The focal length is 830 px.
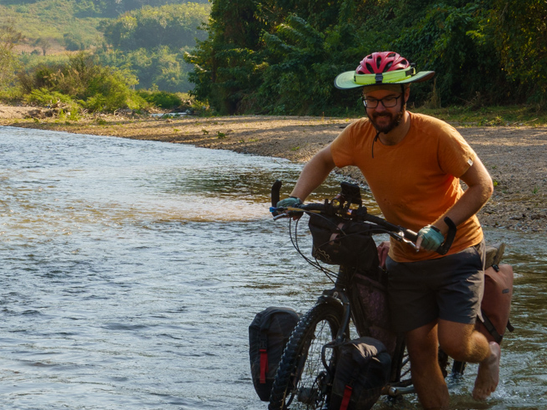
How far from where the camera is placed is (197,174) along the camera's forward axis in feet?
62.4

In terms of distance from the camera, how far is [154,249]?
1012 centimetres

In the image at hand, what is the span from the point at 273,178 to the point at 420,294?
43.9 ft

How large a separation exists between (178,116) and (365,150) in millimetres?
38988

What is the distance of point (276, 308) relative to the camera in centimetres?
434

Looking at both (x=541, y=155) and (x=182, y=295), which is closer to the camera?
(x=182, y=295)

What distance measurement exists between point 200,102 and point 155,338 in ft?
139

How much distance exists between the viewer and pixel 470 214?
158 inches

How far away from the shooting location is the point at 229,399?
519 centimetres

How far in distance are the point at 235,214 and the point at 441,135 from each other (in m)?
9.09

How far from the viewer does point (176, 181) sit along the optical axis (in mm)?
17626

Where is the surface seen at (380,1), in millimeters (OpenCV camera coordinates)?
(4438, -8539, 35101)

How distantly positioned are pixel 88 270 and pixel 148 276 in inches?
30.3

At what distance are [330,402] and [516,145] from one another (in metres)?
14.3

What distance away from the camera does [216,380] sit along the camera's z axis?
553cm

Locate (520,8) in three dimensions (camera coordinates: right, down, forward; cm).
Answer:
(631, -505, 2189)

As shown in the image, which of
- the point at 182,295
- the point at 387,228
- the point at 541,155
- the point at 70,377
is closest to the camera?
the point at 387,228

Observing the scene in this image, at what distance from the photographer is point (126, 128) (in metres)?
35.9

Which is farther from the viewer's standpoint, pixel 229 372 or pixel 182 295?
pixel 182 295

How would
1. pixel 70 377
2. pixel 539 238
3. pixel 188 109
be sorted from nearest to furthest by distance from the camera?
pixel 70 377 < pixel 539 238 < pixel 188 109

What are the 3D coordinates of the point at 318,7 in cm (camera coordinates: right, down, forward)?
(204, -903, 3797)

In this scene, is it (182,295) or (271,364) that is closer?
(271,364)

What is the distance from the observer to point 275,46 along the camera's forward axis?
3543 cm
